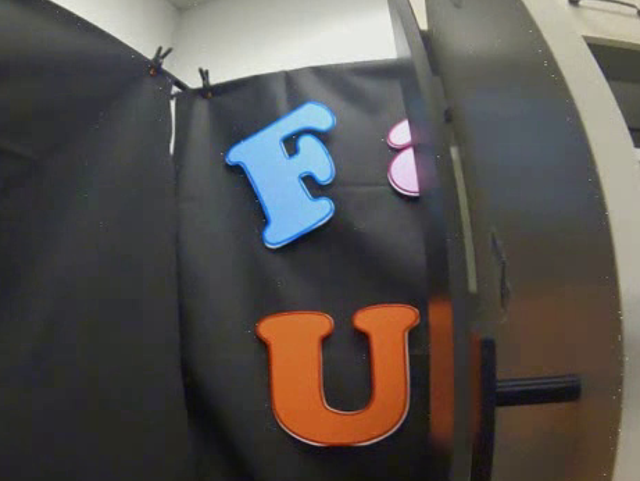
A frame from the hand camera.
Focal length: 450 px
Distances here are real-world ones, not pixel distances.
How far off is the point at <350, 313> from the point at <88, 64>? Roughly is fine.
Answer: 776 mm
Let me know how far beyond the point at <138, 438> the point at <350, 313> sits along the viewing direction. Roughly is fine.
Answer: 220 mm
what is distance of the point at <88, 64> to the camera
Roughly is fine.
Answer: 723 mm
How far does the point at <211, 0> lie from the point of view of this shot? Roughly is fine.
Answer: 1664 mm
